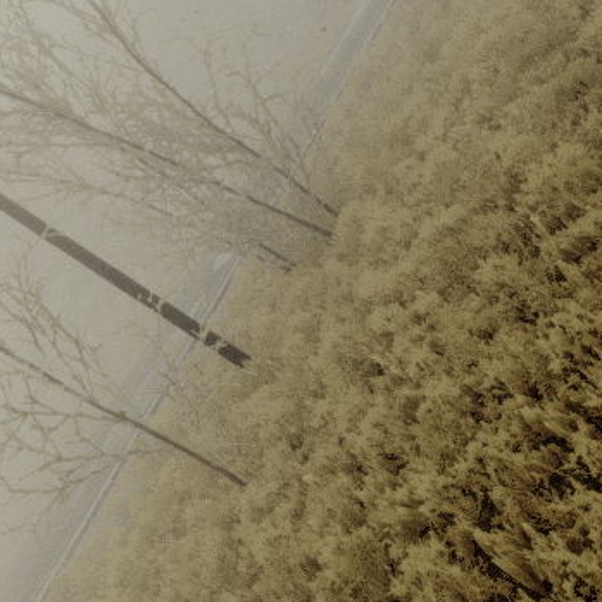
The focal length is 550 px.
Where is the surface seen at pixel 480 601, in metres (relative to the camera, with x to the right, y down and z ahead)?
(1.29, 2.21, 4.76)

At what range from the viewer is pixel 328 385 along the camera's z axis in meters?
8.29

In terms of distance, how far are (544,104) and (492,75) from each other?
2588 mm

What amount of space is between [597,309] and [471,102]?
18.8 ft

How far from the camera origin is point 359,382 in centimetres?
731

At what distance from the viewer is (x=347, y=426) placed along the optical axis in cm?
696

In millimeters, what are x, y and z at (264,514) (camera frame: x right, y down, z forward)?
(-544, 2765, 7728)

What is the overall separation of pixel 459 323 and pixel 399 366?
115 centimetres

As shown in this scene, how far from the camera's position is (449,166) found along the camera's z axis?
8670 mm

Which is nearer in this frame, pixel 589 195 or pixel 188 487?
pixel 589 195

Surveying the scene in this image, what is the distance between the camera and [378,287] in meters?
8.29

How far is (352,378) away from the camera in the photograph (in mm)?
7842

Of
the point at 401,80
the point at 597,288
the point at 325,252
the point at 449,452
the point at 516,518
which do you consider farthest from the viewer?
the point at 401,80

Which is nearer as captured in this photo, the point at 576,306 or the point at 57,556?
the point at 576,306

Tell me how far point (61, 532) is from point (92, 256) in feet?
33.3

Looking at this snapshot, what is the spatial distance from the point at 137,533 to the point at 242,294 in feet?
20.2

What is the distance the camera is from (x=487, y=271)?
21.1ft

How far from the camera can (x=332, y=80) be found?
20969mm

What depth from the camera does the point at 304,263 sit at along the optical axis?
37.2 feet

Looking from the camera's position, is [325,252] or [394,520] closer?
[394,520]

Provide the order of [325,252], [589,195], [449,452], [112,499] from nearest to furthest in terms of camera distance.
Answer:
[449,452] → [589,195] → [325,252] → [112,499]

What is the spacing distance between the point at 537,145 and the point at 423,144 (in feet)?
9.96

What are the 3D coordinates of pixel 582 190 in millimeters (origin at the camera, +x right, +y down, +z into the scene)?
(2813, -1179, 6049)
